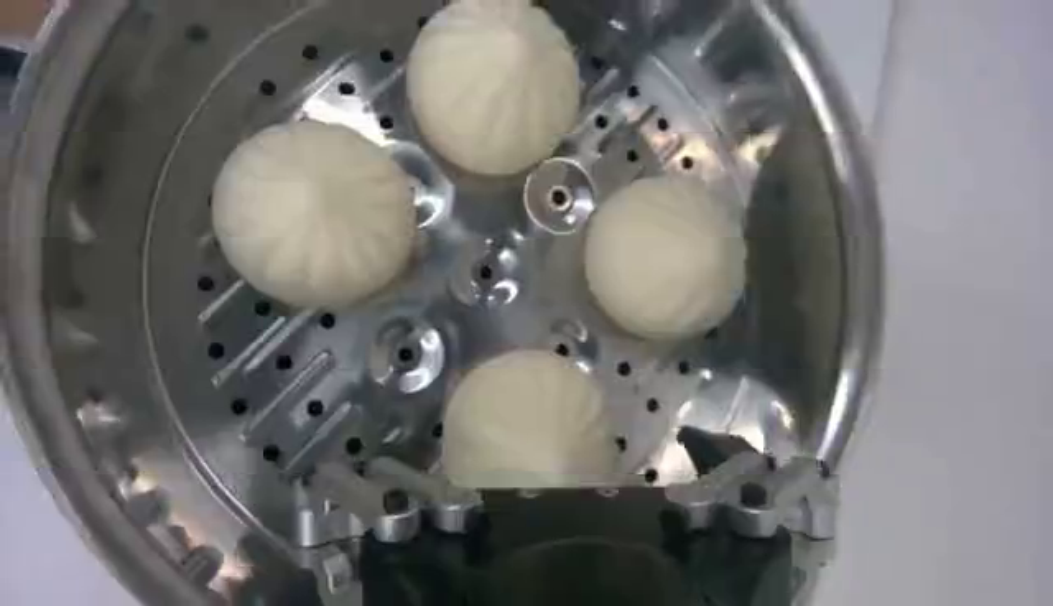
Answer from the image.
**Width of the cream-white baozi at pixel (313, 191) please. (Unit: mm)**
Looks like 71mm.

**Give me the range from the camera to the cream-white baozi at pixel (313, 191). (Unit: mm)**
That's 185mm.

